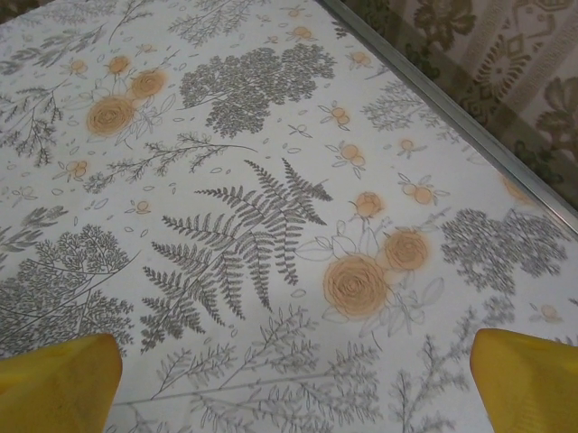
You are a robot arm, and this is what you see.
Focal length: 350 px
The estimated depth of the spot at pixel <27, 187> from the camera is 266 mm.
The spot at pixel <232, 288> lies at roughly 227 mm from the camera.
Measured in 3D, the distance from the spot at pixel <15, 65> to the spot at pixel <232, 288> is 296 mm.
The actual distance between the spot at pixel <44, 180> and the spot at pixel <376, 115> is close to 261 mm.
